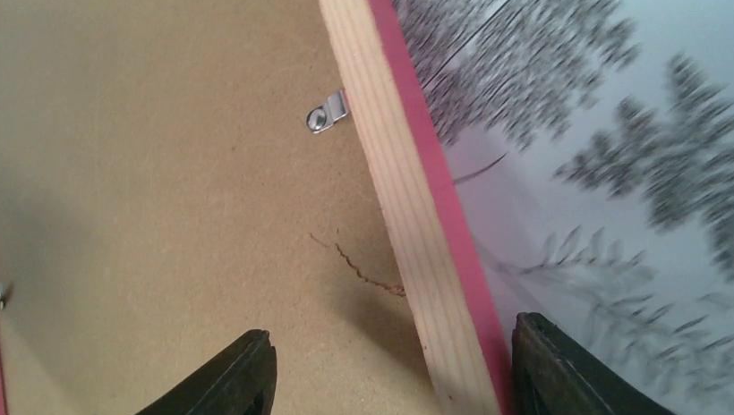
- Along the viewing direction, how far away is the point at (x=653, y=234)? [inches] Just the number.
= 3.3
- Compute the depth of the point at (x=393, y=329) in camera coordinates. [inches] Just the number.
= 4.3
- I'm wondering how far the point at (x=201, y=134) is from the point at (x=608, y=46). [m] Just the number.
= 0.138
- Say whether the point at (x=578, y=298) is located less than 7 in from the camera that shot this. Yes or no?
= yes
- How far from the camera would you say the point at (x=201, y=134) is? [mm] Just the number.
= 153
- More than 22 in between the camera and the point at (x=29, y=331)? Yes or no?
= no
